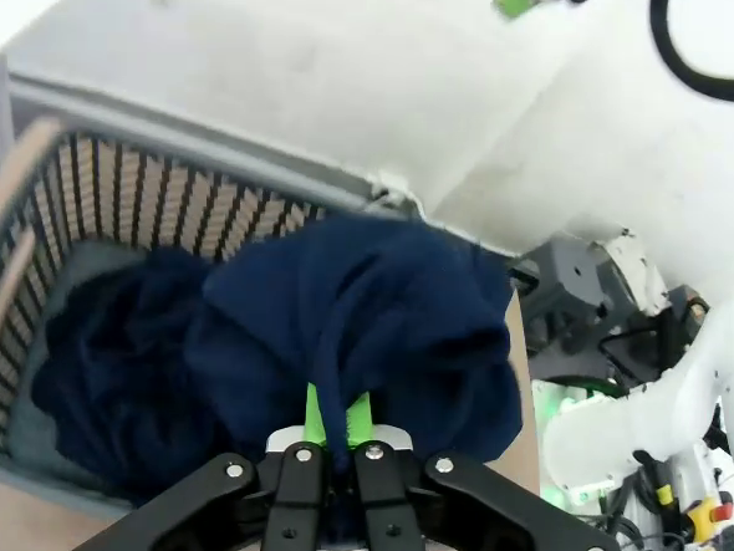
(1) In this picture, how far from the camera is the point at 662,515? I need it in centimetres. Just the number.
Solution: 68.4
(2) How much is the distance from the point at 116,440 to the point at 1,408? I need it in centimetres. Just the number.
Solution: 11.2
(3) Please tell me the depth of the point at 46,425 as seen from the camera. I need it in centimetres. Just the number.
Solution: 25.0
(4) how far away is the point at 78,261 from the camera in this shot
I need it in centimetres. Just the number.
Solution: 31.2
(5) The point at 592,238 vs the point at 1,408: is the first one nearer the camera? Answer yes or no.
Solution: no
